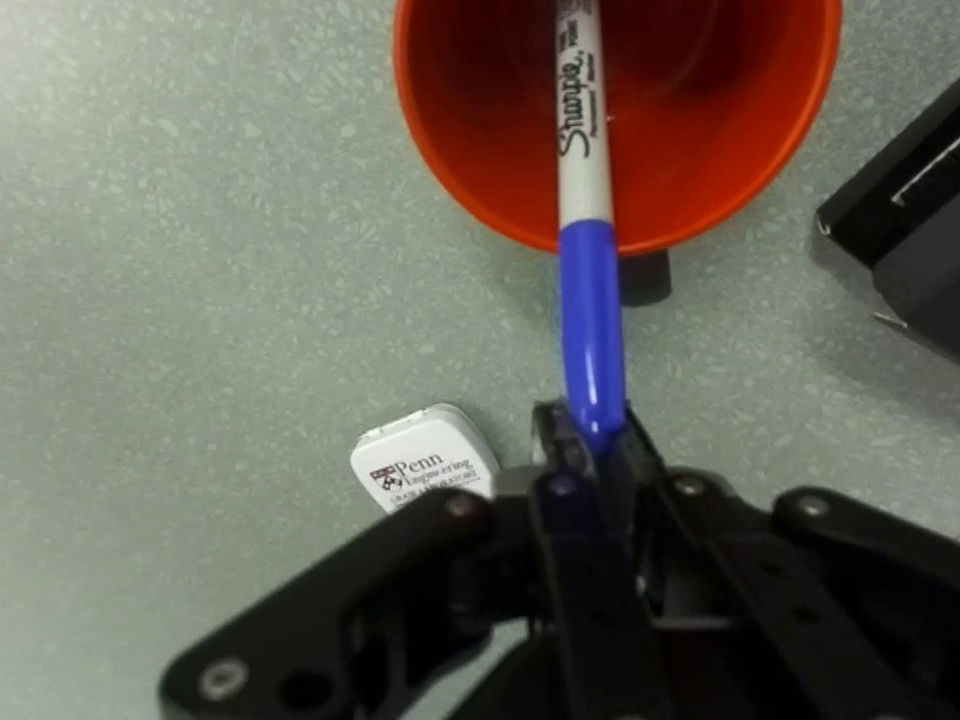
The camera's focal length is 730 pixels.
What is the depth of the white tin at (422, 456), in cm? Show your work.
Actual span ≈ 6.5 cm
Edge pixels: (351, 468), (489, 446)
Span in the image = √((489 − 351)² + (468 − 446)²) = 140 px
Distance from the camera = focal length × actual span ÷ span in the image = 730 × 6.5 ÷ 140 = 33.9 cm
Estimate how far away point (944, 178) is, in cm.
20.8
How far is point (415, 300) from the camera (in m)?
0.296
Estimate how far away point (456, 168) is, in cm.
17.4
